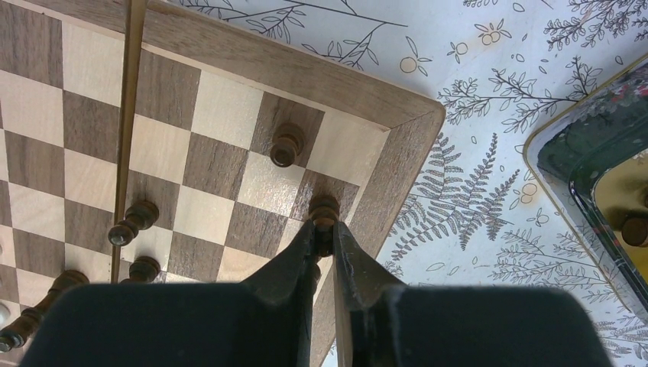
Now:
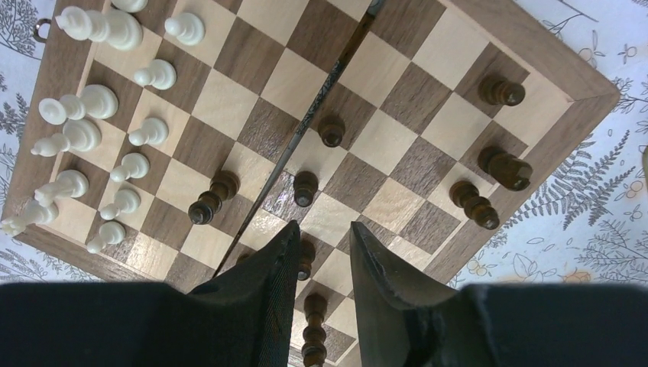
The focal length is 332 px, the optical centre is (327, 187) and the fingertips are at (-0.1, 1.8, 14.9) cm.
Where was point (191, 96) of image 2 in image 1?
[4, 211]
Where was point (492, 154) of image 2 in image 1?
[314, 207]
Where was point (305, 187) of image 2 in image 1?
[136, 276]
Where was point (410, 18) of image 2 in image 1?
[169, 90]
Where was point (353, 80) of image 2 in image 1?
[143, 164]
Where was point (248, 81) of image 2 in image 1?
[47, 187]
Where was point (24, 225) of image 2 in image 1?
out of view
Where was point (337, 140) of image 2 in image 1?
[146, 221]
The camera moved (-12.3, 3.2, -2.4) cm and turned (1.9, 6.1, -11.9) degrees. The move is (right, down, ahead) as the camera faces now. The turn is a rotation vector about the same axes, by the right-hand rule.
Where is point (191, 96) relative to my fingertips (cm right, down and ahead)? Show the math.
Same point in image 1: (4, 211)
Lens distortion: small
Without the rotation = (4, 211) rotated by (-1.9, -6.1, 11.9) degrees = (-72, 146)
Shift in x = -72 - 191 = -263 px
Pixels from centre = -72 - 327 = -399 px
Depth = (focal length * move right - pixels from centre * move ahead) / shift = (332 * (-12.3) - (-399) * (-2.4)) / (-263) = (-4083.6 - 957.6) / (-263) = -5041.2 / (-263) = 19.2 cm
Right of the camera = (x - centre x) * depth / focal length = (191 - 327) * 19.2 / 332 = -7.9 cm
Down from the camera = (y - centre y) * depth / focal length = (96 - 187) * 19.2 / 332 = -5.3 cm
From the fingertips = (right, down, depth) - fingertips = (-7.9, -5.3, 19.2) - (-0.1, 1.8, 14.9) = (-7.8, -7.1, 4.3) cm
Between the fingers? no
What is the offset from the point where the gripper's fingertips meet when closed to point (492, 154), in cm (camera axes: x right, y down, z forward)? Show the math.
Same point in image 1: (314, 207)
Lens distortion: small
Without the rotation = (314, 207) rotated by (-1.9, -6.1, 11.9) degrees = (273, 211)
Shift in x = 273 - 492 = -219 px
Pixels from centre = 273 - 327 = -54 px
Depth = (focal length * move right - pixels from centre * move ahead) / shift = (332 * (-12.3) - (-54) * (-2.4)) / (-219) = (-4083.6 - 129.6) / (-219) = -4213.2 / (-219) = 19.2 cm
Right of the camera: about 9.7 cm
Down from the camera: about -1.9 cm
From the fingertips = (right, down, depth) - fingertips = (9.7, -1.9, 19.2) - (-0.1, 1.8, 14.9) = (9.8, -3.7, 4.3) cm
Between the fingers? no
